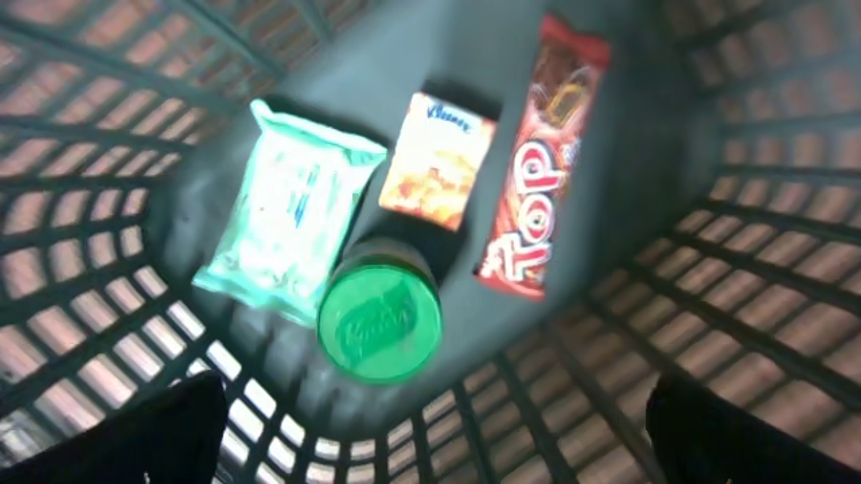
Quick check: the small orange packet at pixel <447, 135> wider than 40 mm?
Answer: Yes
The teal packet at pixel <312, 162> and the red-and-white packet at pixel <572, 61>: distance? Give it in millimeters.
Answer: 177
